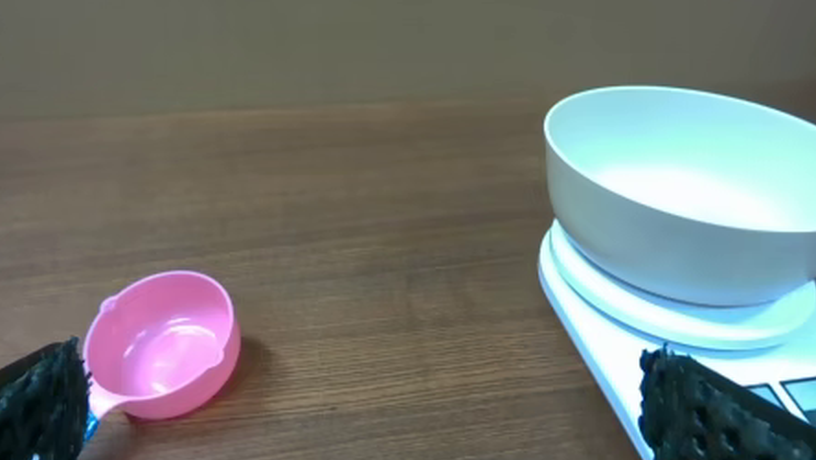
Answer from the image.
<question>Could you estimate how far the white scale at pixel [787, 345] is from the fingertips of the gripper? A rough figure will do.</question>
<answer>About 30 cm.</answer>
<question>Could you estimate how far the pink plastic scoop at pixel [162, 345] is from the fingertips of the gripper? A rough figure will do.</question>
<answer>About 26 cm.</answer>
<question>Could you estimate how far the white bowl at pixel [714, 195] is from the fingertips of the gripper? A rough figure will do.</question>
<answer>About 36 cm.</answer>
